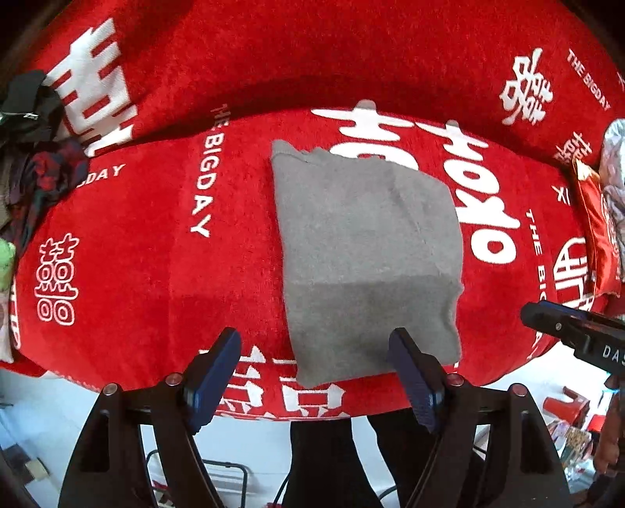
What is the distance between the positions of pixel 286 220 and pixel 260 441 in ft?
3.10

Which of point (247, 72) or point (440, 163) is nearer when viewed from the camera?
point (247, 72)

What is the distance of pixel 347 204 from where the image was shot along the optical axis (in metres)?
0.29

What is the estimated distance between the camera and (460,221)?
13.42 inches

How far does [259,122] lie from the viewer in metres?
0.38

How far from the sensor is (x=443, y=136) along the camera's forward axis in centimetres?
38.9

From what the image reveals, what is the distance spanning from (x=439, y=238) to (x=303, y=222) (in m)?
0.18

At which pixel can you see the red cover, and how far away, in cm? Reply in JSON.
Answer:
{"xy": [156, 254], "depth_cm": 32.7}

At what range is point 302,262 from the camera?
0.881 feet

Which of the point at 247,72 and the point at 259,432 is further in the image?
the point at 259,432

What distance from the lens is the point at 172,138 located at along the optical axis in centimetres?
37.2

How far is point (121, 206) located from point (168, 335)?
0.810ft

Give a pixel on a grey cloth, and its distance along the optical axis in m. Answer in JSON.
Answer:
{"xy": [367, 250], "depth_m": 0.276}

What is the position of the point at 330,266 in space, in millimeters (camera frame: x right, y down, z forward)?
(21, 3, 270)

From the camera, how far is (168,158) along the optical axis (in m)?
0.36

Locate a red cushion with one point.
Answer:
(598, 227)

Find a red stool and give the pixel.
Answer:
[566,406]

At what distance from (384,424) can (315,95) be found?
0.64 meters

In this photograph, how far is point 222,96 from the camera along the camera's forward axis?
0.32 m

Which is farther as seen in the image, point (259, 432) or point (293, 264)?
point (259, 432)

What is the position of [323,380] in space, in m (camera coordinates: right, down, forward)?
(0.014, 0.138, 0.263)
